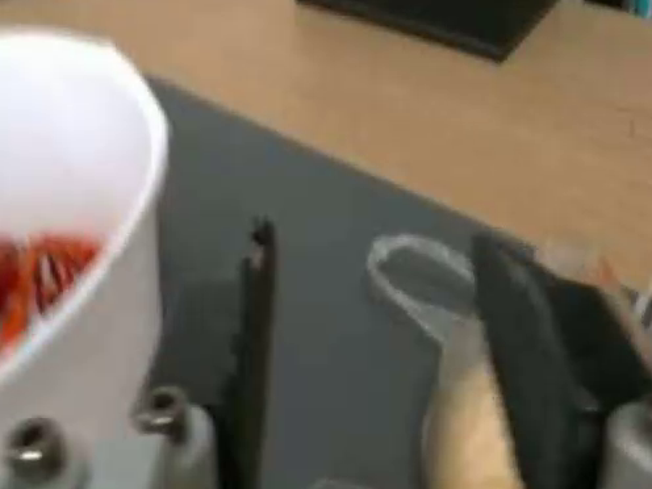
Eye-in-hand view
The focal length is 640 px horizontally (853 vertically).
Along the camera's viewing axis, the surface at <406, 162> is 41.9 cm out.
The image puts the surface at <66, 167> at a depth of 32.9 cm.
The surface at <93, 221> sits 33.6 cm from the camera.
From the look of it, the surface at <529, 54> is 50.5 cm from the camera.
